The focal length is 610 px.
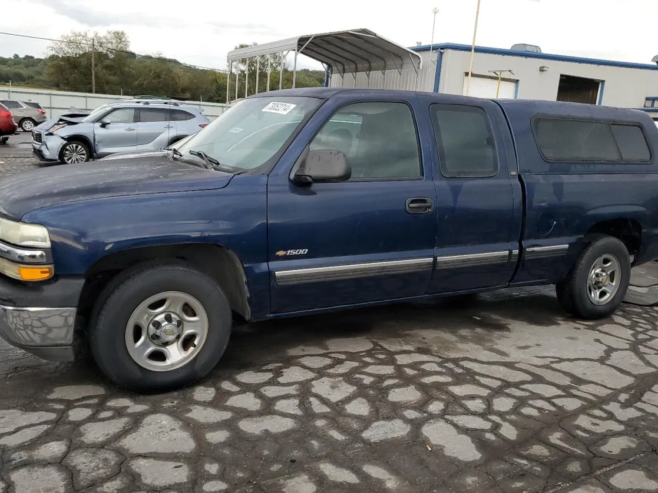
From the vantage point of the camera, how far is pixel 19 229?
3.21 metres

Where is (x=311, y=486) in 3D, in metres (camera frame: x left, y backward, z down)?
(0.08, -2.74, 1.09)

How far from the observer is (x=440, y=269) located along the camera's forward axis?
441 cm

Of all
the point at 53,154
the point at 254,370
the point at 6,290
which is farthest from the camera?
the point at 53,154

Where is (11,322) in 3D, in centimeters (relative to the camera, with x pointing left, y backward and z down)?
(168, -318, 40)

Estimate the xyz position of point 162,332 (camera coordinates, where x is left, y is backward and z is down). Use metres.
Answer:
(0.96, -3.48, 0.50)

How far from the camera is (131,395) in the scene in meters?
3.52

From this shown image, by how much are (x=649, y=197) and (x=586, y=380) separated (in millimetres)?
2142

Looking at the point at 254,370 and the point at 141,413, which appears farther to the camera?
the point at 254,370

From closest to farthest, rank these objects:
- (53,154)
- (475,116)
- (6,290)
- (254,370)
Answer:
(6,290), (254,370), (475,116), (53,154)

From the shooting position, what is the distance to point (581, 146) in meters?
5.16

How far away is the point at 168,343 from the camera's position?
3.53 meters

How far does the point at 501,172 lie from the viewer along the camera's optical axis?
4.66m

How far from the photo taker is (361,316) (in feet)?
16.9

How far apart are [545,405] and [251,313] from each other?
1886 mm

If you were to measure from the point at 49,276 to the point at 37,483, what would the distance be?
42.1 inches

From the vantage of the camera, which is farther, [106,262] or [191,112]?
[191,112]

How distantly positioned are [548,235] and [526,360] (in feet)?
3.66

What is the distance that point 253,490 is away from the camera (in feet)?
8.79

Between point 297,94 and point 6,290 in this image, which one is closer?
point 6,290

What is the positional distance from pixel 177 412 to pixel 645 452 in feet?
8.32

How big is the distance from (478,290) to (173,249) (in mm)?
2429

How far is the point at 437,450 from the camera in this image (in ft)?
10.2
